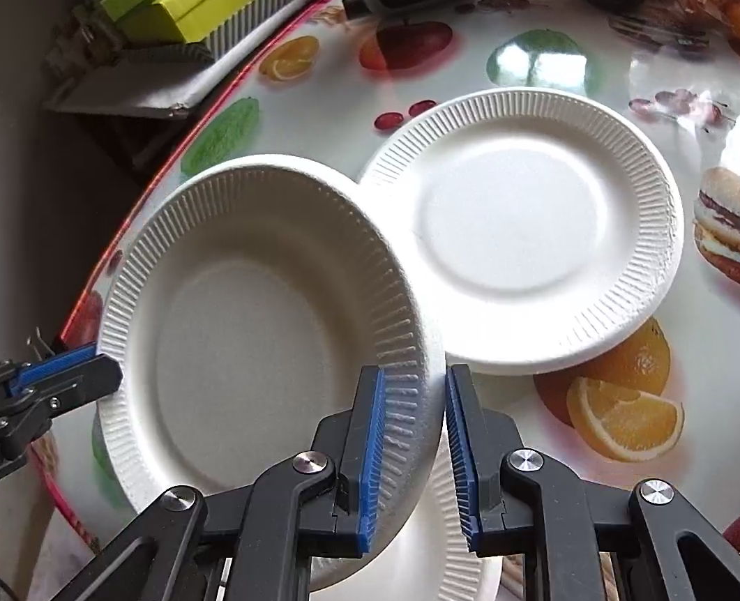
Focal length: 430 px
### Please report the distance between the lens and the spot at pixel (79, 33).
The spot at pixel (79, 33) sits about 25.3in away.

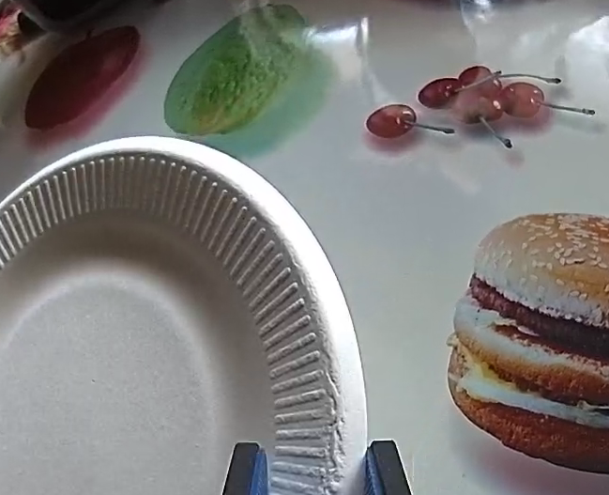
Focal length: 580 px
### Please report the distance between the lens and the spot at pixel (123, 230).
The spot at pixel (123, 230) sits about 6.8in away.

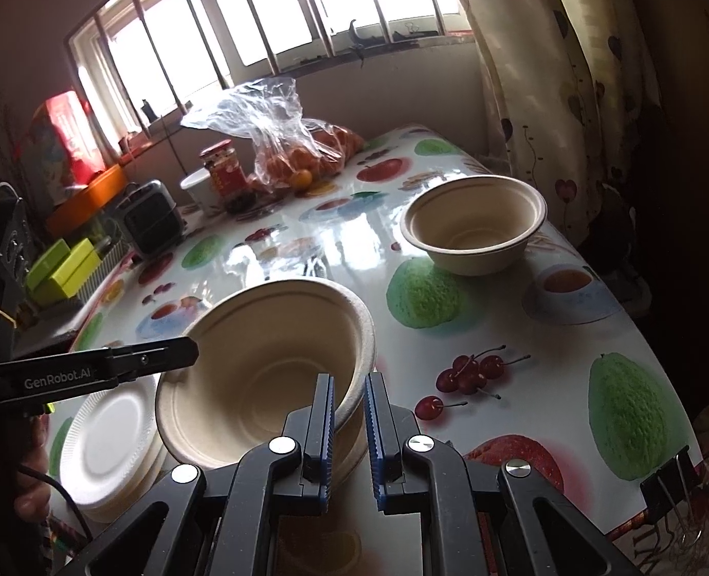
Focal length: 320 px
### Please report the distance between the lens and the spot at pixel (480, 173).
The spot at pixel (480, 173) sits about 15.5in away.

